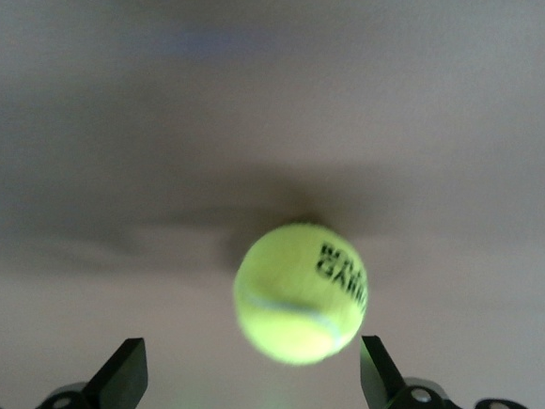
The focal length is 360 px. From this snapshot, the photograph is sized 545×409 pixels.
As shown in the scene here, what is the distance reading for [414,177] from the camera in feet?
0.580

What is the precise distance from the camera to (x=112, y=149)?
0.578ft

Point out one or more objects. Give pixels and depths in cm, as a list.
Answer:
- tennis ball (300, 292): 15.8 cm

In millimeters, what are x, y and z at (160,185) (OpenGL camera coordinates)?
(-58, 10, -188)

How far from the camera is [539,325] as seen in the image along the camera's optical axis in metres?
0.242

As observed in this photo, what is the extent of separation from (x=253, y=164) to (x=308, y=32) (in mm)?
64

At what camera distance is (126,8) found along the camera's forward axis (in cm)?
13.9

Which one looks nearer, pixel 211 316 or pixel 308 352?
pixel 308 352

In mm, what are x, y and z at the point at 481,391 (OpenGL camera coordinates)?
(178, -159, -300)

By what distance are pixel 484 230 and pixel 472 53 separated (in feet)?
0.323

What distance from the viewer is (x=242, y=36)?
142 millimetres

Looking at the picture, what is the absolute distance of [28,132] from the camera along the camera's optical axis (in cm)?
17.3

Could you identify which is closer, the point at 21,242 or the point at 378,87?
the point at 378,87

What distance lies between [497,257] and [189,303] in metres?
0.194

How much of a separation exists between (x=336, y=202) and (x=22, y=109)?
0.508 ft

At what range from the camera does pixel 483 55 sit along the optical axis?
14.2cm

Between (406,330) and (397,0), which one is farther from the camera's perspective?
(406,330)

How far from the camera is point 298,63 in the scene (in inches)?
5.82
